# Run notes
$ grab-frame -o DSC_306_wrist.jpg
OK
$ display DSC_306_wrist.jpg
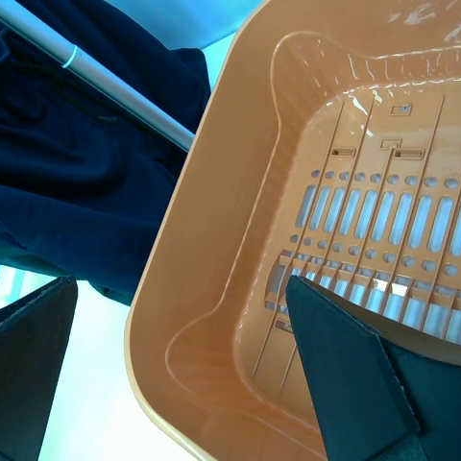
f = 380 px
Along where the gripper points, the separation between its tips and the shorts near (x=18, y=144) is 9 inches.
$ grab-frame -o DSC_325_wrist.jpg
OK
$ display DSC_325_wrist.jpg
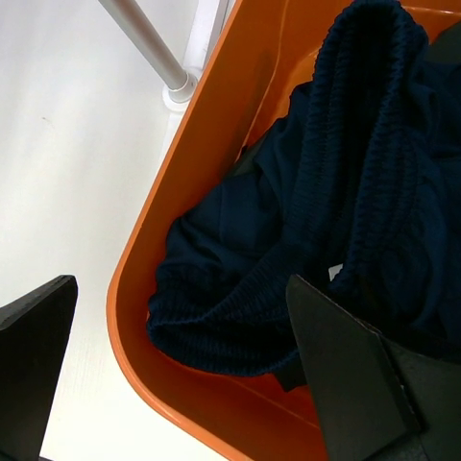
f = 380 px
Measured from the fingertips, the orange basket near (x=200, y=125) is 6 inches away.
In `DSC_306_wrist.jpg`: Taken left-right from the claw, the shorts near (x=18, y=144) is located 6 inches left.
